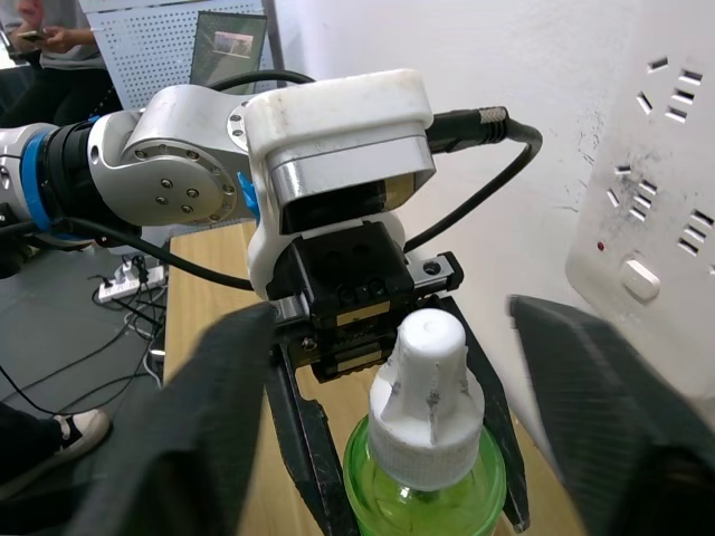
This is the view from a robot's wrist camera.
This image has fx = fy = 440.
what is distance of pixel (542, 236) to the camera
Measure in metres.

0.284 m

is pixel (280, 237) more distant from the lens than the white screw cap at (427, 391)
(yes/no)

yes

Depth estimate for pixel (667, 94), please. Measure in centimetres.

15.3 cm

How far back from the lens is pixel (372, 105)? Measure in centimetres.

10.4 cm

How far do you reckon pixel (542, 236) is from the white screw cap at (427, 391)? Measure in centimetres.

22.3 cm

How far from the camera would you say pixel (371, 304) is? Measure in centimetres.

13.8 cm

